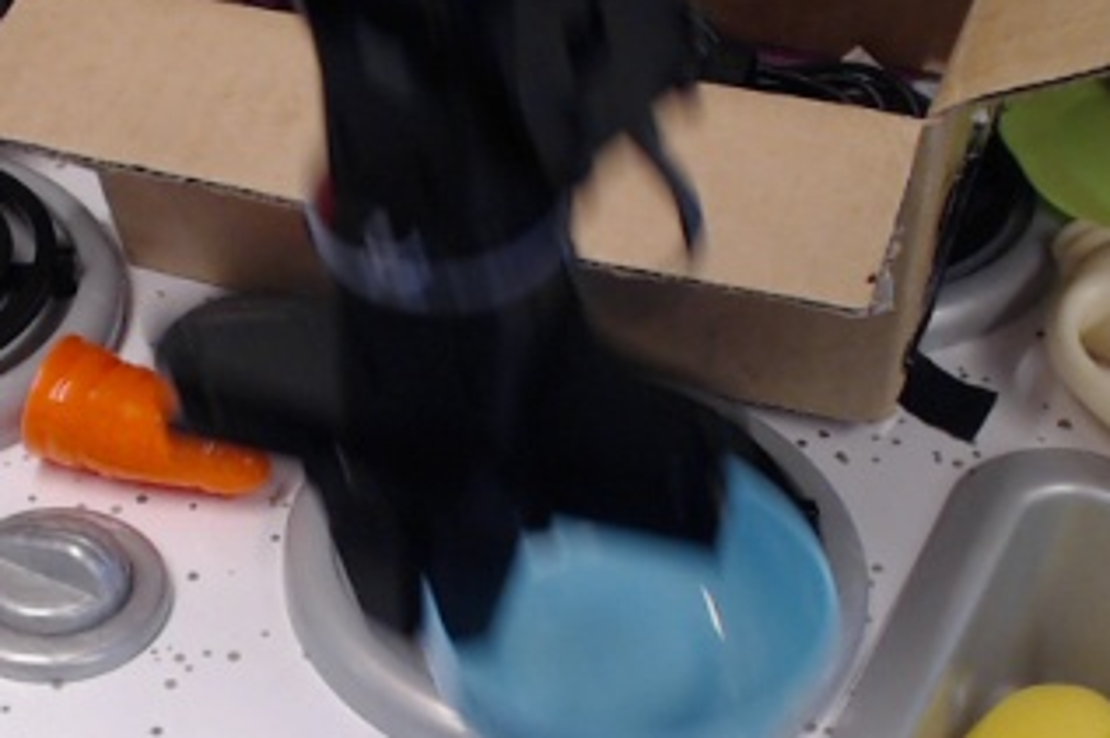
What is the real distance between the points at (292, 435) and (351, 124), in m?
0.082
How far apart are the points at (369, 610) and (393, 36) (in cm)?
13.2
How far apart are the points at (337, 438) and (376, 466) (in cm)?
0.9
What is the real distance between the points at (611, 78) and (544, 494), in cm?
8.7
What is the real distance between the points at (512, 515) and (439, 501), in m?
0.020
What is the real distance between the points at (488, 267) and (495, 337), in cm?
1.8
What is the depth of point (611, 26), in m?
0.282
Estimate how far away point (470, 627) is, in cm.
38.9
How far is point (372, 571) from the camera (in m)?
0.381
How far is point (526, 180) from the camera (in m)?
0.303
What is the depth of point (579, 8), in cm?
28.9
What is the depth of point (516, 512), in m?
0.357
